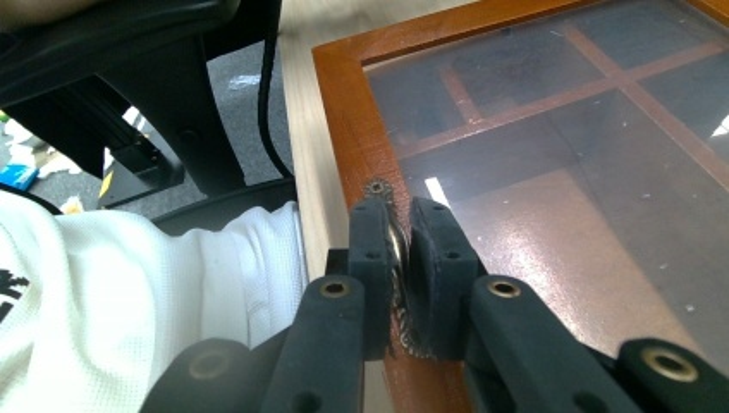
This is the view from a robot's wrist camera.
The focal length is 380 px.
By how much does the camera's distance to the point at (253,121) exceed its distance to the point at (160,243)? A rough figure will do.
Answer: approx. 1140 mm
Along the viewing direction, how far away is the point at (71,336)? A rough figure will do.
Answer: approx. 215 mm
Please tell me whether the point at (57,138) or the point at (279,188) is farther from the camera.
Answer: the point at (57,138)
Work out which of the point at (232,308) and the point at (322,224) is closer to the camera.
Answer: the point at (322,224)
